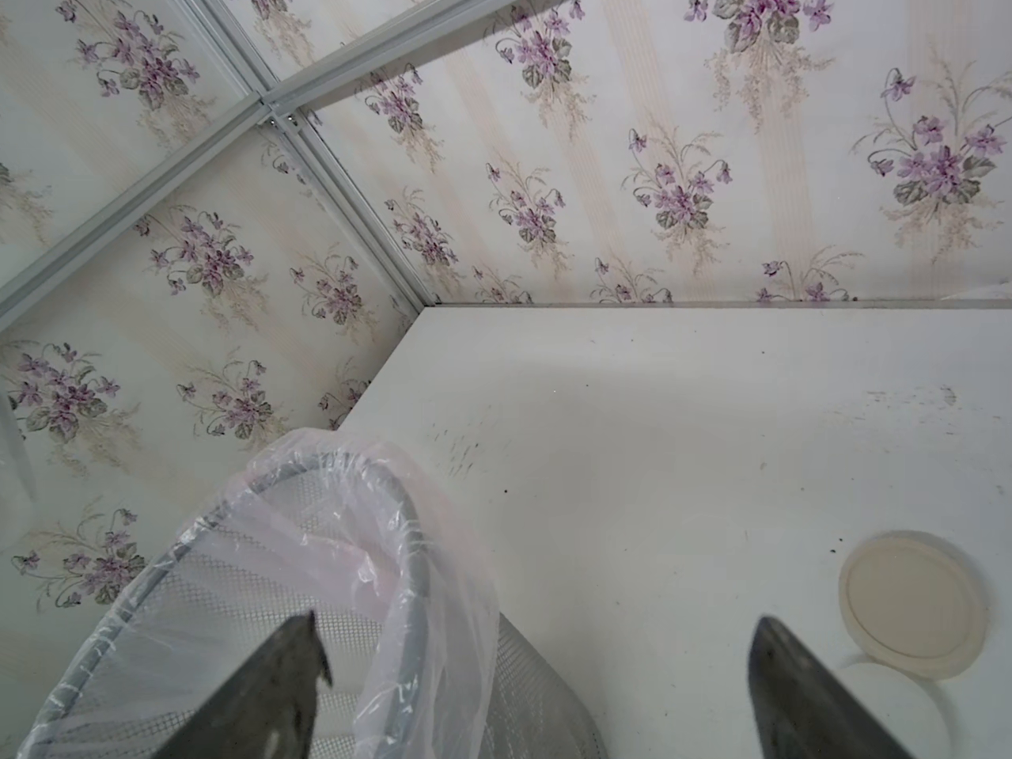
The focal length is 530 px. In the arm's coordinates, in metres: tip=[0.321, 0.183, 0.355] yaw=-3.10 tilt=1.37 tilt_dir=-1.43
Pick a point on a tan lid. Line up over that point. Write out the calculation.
Tan lid: pixel (911, 594)
Where the gripper would land: below the image
Offset right in the image ≈ 0.118 m
Offset up in the image ≈ 0.137 m
Image right, in the arm's axes = (cos(yaw), sin(yaw)) = (cos(-3.10), sin(-3.10)) = (-0.999, -0.042)
Image up, in the arm's axes = (-sin(yaw), cos(yaw)) = (0.042, -0.999)
Move = offset right · image right + offset up · image up = 0.118 · (-0.999, -0.042) + 0.137 · (0.042, -0.999) = (-0.112, -0.142) m
New position = tip + move = (0.321, 0.183) + (-0.112, -0.142) = (0.209, 0.041) m
Length of the move = √((-0.112)² + (-0.142)²) = 0.181 m
Lined up already (within 0.02 m)? 0.181 ≥ 0.02, so no
